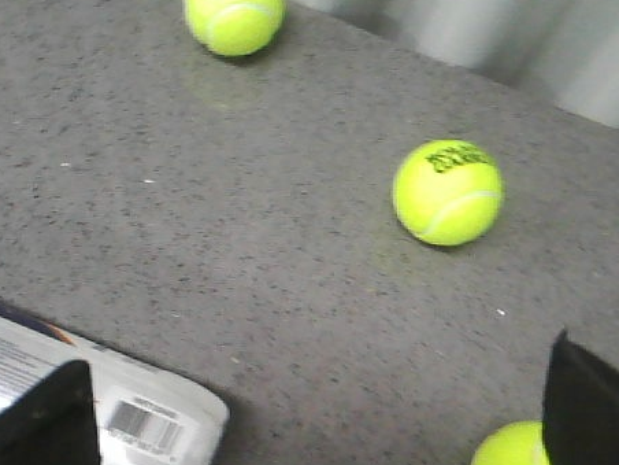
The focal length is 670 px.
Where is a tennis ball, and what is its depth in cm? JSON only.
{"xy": [447, 191], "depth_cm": 40.7}
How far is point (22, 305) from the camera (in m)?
0.386
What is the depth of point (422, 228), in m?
0.421
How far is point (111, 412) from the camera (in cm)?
29.8
